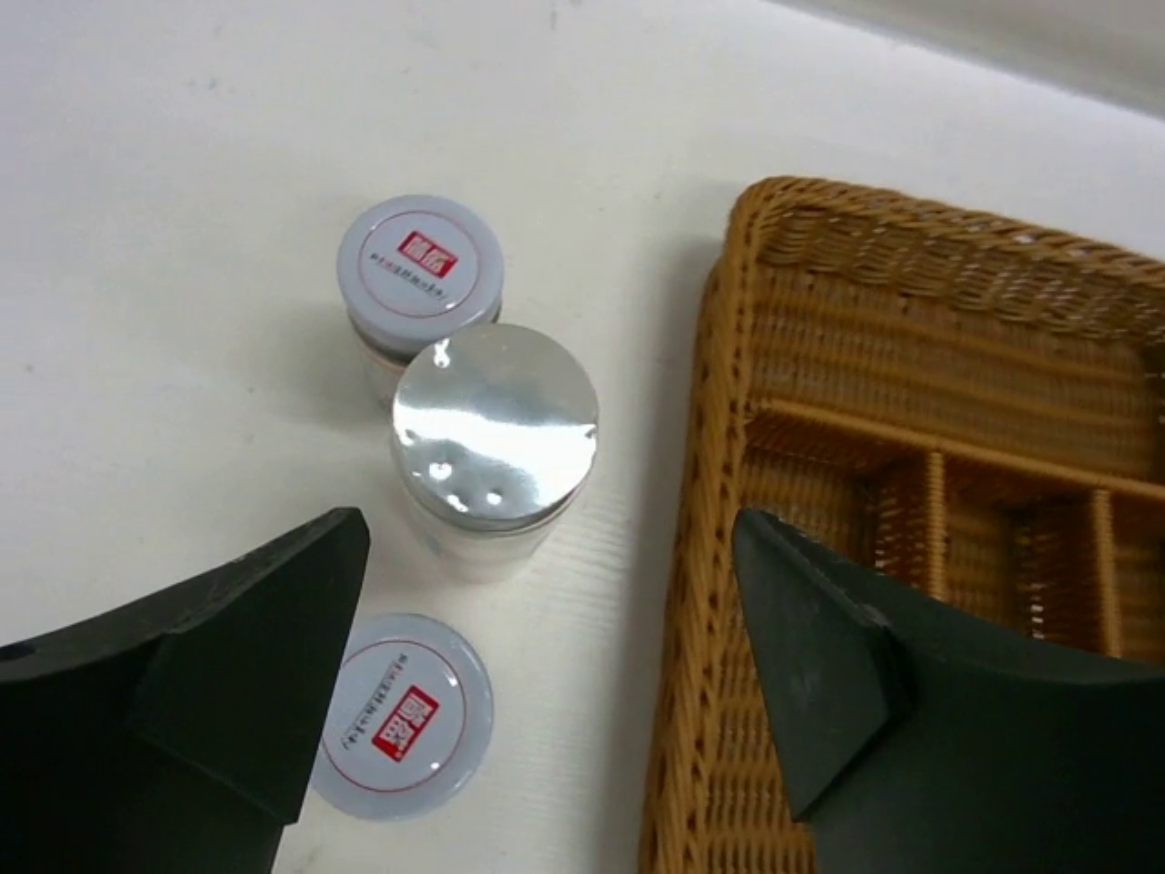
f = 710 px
width of the silver lid at (x=496, y=408) in scene - 55 millimetres
the silver lid at (x=496, y=408) camera range - 195 millimetres
closer to camera (the wicker tray vs the white-pink-lidded jar at (x=419, y=263)) - the white-pink-lidded jar
